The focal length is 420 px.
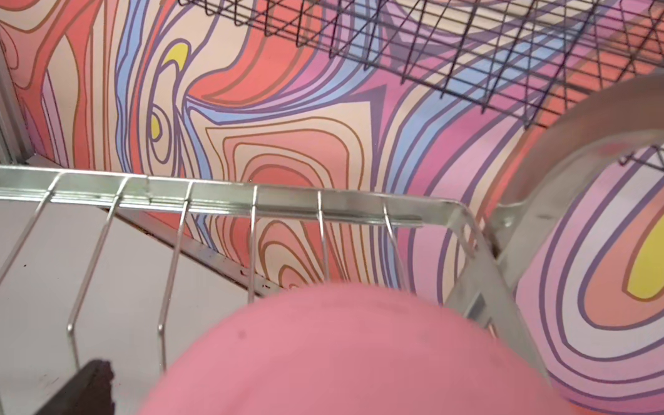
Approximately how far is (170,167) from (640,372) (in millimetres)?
500

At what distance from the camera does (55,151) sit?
58.2cm

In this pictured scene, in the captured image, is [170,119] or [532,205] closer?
[532,205]

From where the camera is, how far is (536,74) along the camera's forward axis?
0.301 meters

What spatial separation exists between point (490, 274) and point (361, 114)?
9.96 inches

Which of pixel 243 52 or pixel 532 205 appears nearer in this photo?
pixel 532 205

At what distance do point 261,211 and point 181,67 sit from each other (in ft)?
1.069

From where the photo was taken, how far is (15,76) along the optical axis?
20.39 inches

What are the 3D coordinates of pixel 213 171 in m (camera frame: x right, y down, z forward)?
(-0.140, -0.041, 0.477)

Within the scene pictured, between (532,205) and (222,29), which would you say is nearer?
(532,205)

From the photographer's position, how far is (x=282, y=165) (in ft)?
1.425

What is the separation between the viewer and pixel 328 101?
0.373 meters

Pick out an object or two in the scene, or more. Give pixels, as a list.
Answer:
- opaque pink tumbler [358, 404]

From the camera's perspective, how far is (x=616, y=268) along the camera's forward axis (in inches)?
14.35

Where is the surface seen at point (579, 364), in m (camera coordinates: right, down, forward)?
(0.219, 0.127, 0.431)

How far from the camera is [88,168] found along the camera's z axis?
1.874 ft

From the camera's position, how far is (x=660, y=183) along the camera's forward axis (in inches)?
12.42

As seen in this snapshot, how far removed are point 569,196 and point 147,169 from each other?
50.5 cm
